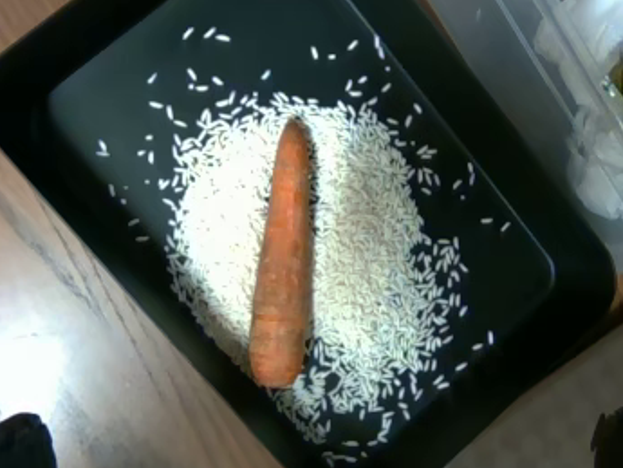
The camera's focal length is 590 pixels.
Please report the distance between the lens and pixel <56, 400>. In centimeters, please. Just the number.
29.3
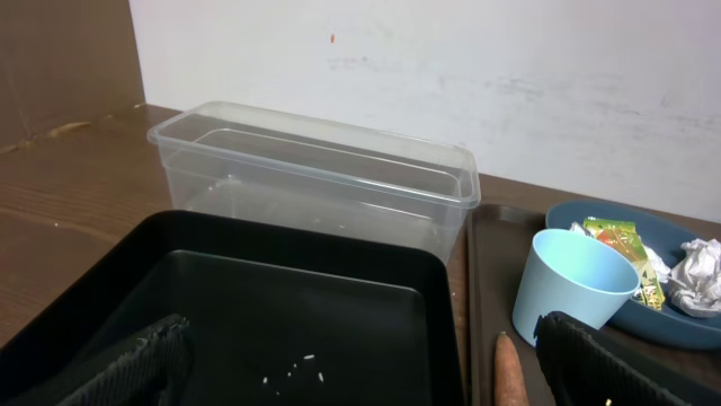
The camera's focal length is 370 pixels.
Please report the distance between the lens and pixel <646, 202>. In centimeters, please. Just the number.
57.5
